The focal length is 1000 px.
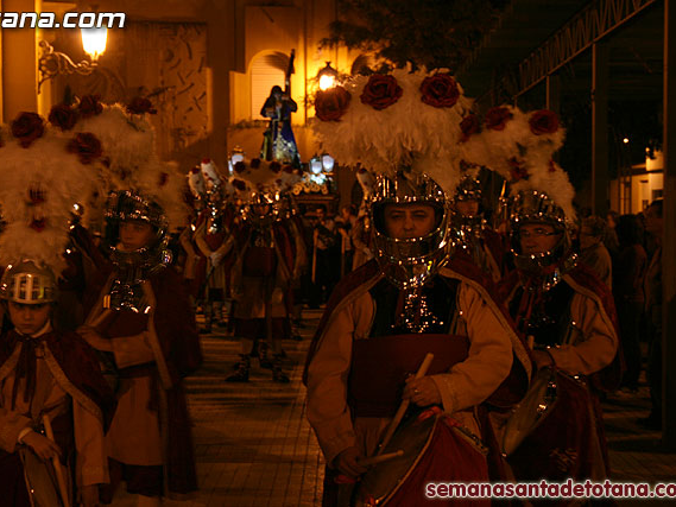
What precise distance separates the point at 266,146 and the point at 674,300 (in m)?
26.5

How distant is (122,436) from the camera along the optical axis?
6.00m

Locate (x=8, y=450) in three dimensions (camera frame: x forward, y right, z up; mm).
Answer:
(4701, -1558, -934)

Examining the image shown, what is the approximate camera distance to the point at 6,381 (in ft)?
16.2

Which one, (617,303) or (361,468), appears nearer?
(361,468)

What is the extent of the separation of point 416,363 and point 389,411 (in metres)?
0.25

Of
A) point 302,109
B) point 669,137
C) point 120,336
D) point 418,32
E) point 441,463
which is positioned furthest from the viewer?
point 302,109

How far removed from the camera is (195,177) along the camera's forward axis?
17.5 m

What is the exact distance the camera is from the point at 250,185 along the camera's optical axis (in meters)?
15.3

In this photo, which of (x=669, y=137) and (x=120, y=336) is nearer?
(x=120, y=336)

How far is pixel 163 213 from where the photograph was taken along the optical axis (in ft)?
21.8

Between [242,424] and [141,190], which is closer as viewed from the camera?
[141,190]

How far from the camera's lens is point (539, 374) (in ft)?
18.8

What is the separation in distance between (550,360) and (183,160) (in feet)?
104

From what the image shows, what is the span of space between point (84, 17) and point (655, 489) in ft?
44.7

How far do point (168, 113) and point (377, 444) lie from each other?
33.2 meters

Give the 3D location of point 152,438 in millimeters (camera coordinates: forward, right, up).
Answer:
(6037, -1125, -1125)

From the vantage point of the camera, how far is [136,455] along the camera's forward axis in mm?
5978

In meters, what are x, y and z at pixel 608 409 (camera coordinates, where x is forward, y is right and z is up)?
(10.85, 2.94, -1.69)

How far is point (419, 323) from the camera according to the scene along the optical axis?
14.6 feet

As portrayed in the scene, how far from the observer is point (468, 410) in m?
4.49

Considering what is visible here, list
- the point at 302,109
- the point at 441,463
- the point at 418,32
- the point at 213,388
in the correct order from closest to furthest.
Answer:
the point at 441,463, the point at 213,388, the point at 418,32, the point at 302,109

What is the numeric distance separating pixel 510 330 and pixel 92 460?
2.17m
